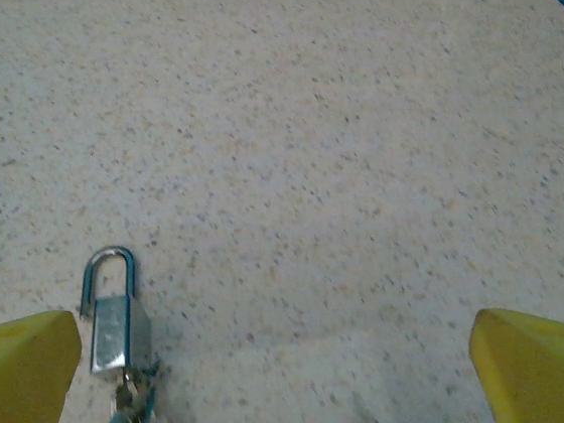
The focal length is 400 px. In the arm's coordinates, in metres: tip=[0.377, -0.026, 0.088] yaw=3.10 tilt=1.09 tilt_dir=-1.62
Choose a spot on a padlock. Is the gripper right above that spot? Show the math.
Padlock: at (121, 336)
Spot straight below the gripper: (271, 388)
Gap right in the picture ≈ -0.054 m
Gap up in the picture ≈ 0.012 m
Picture right, in the arm's axes = (cos(yaw), sin(yaw)) = (cos(3.10), sin(3.10)) = (-0.999, 0.042)
Picture up, in the arm's axes = (-sin(yaw), cos(yaw)) = (-0.042, -0.999)
Move = gap right · picture right + gap up · picture up = -0.054 · (-0.999, 0.042) + 0.012 · (-0.042, -0.999) = (0.053, -0.014) m
New position = tip + move = (0.377, -0.026) + (0.053, -0.014) = (0.430, -0.040) m
Distance to move = √(0.053² + (-0.014)²) = 0.055 m
Lined up (within 0.02 m)? 0.055 ≥ 0.02, so no
